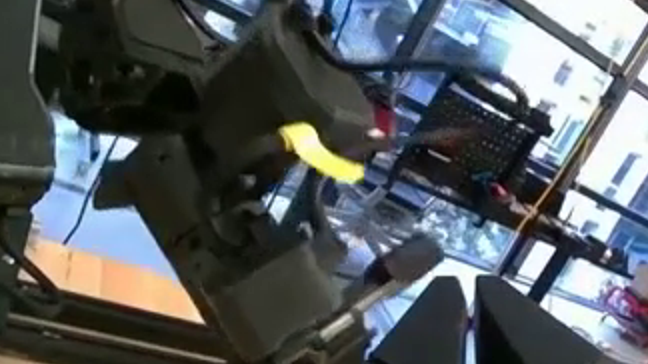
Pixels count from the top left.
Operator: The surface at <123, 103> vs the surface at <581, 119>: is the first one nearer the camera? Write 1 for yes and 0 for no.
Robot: 1
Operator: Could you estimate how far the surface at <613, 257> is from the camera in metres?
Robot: About 2.88 m.
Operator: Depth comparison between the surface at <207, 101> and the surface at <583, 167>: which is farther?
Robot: The surface at <583, 167>.
